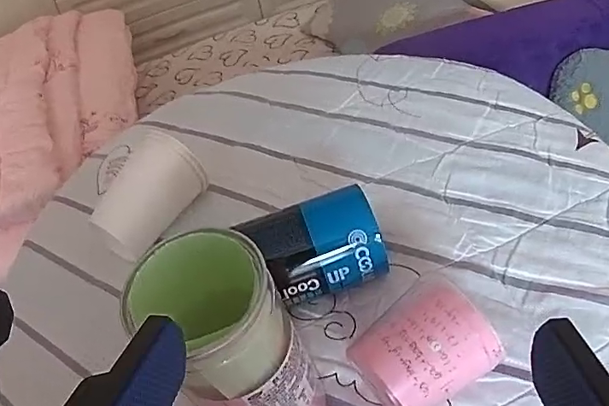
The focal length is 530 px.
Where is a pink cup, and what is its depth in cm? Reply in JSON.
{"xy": [423, 355], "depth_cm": 26.2}
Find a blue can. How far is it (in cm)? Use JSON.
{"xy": [319, 241], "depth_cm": 32.4}
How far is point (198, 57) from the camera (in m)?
1.605
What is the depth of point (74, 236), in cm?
43.6
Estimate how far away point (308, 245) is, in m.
0.323
